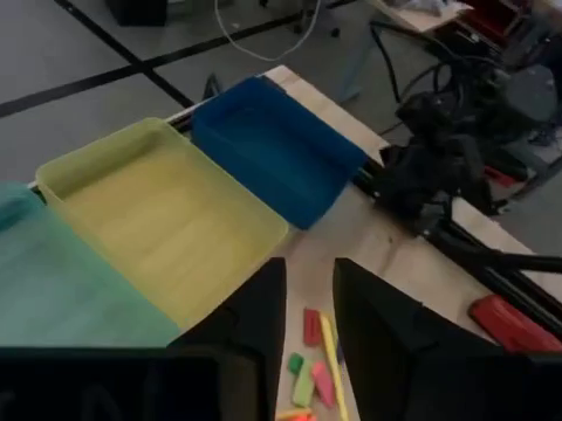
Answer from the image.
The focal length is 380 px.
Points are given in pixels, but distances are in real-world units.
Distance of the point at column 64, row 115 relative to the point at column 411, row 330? Approximately 187.2 centimetres
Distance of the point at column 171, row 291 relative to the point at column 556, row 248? Approximately 260.8 centimetres
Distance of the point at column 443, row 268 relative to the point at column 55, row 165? Approximately 60.2 centimetres
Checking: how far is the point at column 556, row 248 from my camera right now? Approximately 230.8 centimetres
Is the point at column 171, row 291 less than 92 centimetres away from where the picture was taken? Yep
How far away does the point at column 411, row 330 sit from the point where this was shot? Approximately 6.5 centimetres
